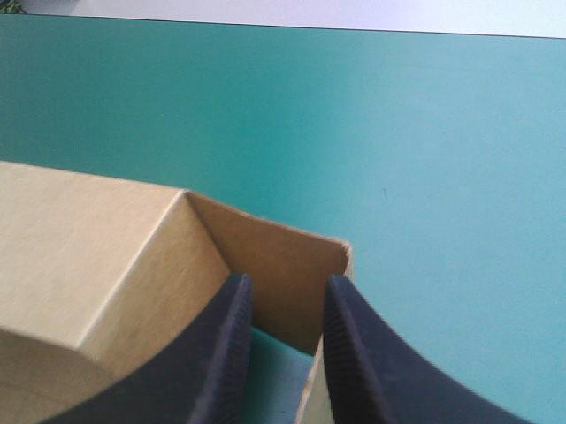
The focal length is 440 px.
is the point at x=474, y=191 nearer to camera compared to the point at x=133, y=106
Yes or no? -> Yes
is the point at x=148, y=411 nearer to camera compared to the point at x=196, y=332
Yes or no? -> Yes
is the point at x=527, y=218 nearer to camera compared to the point at x=442, y=83
Yes or no? -> Yes
How far is the point at x=442, y=375 from me, looking through this camera? No need to be exact. -> It's roughly 0.08 m from the lens.
Give the 3D distance separating the point at x=474, y=191 and the point at x=148, y=411. No need to be exact. -> 0.41 m or so.
Tell me the distance between the point at x=527, y=218 and the point at x=442, y=83. No need to be exact. -> About 0.17 m apart.
